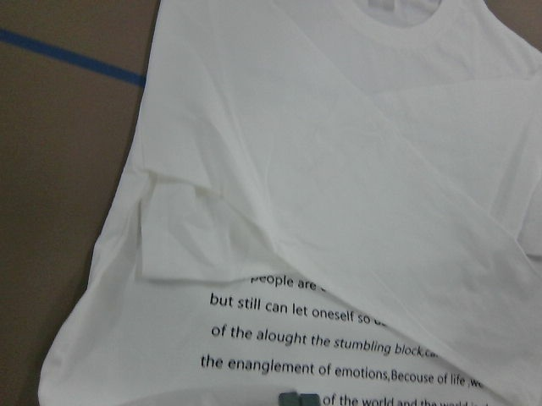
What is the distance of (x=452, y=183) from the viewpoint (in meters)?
0.425

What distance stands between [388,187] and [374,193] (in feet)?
0.059

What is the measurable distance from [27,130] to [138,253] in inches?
5.12

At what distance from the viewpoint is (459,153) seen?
0.439 metres

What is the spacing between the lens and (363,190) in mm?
390

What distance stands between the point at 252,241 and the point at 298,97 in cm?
15.4

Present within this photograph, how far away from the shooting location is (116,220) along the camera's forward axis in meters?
0.310

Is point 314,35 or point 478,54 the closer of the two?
point 314,35

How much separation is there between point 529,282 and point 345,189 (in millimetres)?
233

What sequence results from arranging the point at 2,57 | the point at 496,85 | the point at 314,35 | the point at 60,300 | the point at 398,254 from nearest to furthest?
the point at 60,300
the point at 2,57
the point at 398,254
the point at 314,35
the point at 496,85

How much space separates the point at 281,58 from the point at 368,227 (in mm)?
190

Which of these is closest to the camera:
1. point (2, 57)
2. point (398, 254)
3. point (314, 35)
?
point (2, 57)

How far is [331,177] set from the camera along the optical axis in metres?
0.382

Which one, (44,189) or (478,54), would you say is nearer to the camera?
(44,189)

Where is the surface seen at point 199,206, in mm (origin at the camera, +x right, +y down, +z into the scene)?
(-61, 1, 333)

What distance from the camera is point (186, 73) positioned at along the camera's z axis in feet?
1.187

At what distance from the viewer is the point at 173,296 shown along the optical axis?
1.027 feet

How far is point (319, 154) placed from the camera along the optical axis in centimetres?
38.5

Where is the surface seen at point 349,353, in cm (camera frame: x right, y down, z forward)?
(6.8, 13.0, 34.5)

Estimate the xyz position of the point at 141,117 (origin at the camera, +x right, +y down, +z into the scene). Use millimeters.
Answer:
(-112, -76, 337)

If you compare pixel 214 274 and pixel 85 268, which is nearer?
pixel 85 268

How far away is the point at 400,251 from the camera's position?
387mm

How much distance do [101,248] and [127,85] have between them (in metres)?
0.143
